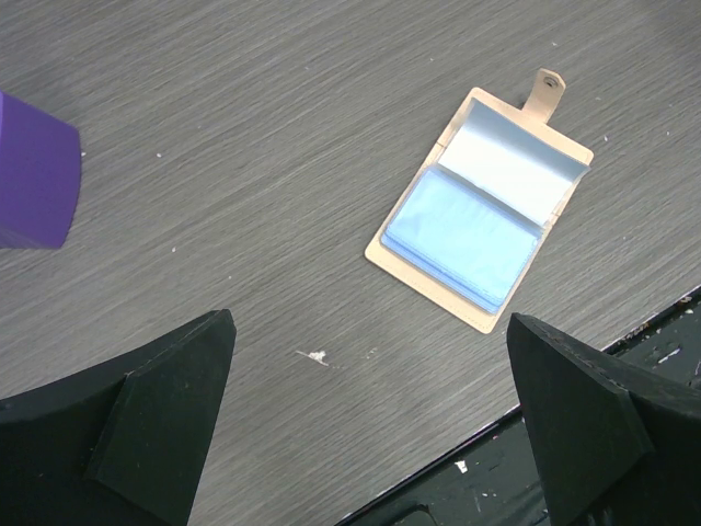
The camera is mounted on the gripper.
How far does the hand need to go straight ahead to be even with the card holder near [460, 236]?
14 centimeters

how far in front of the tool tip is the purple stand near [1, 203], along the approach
13 centimeters

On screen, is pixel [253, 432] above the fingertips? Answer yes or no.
no

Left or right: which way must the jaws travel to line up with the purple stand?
left

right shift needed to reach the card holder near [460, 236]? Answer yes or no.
yes

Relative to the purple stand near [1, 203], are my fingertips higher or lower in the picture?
lower

